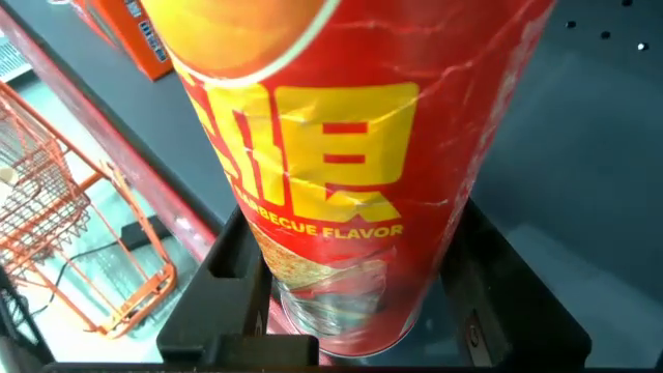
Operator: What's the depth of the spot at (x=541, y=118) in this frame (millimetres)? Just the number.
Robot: 262
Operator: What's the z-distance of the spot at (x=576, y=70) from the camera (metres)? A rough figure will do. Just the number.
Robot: 0.28
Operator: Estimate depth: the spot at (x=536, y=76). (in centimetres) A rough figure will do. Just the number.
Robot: 28
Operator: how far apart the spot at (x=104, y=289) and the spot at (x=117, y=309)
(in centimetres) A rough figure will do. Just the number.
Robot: 10
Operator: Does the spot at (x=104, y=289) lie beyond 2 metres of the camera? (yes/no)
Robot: No
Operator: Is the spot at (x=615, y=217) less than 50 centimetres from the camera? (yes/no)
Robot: Yes
